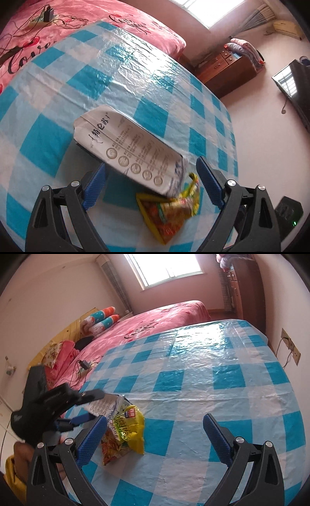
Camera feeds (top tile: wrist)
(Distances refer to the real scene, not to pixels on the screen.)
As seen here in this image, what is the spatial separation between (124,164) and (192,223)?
16.4cm

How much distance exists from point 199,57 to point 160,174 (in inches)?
99.42

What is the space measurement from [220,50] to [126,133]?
7.522 feet

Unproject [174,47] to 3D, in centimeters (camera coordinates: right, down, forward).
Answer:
(16.5, -61.3, 76.4)

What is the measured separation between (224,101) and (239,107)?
0.971ft

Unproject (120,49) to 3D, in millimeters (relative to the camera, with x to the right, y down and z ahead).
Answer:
(-75, -176, 221)

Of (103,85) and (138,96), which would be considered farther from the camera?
(138,96)

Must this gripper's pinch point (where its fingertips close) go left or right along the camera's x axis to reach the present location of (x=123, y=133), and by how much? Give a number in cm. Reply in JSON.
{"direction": "left", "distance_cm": 3.1}

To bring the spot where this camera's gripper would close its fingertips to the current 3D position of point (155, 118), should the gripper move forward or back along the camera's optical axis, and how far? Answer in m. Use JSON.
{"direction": "forward", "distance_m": 0.062}

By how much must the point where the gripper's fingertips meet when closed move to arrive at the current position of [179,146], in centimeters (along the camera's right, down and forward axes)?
(4.5, -0.1, 6.7)

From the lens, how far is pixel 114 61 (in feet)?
0.640

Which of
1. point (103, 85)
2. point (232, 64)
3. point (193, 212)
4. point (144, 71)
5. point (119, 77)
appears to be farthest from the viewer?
point (232, 64)

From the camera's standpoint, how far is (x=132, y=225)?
10.4cm

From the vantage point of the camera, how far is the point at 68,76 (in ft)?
0.432

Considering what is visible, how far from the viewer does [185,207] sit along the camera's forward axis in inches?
4.30

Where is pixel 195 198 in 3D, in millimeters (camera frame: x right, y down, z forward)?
(55, 93, 127)

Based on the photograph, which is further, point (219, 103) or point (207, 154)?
point (219, 103)

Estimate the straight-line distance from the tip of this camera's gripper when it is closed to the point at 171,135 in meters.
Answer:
0.075

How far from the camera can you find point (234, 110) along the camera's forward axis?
1.031 m

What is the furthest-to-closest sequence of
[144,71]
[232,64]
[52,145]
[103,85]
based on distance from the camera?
1. [232,64]
2. [144,71]
3. [103,85]
4. [52,145]

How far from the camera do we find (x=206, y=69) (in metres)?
1.595

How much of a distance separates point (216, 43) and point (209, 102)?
2240 mm

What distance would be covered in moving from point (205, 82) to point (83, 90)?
1508mm

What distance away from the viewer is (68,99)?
0.123 metres

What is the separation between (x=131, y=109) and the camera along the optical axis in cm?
17.4

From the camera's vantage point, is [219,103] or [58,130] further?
[219,103]

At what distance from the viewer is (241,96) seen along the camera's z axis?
1036 mm
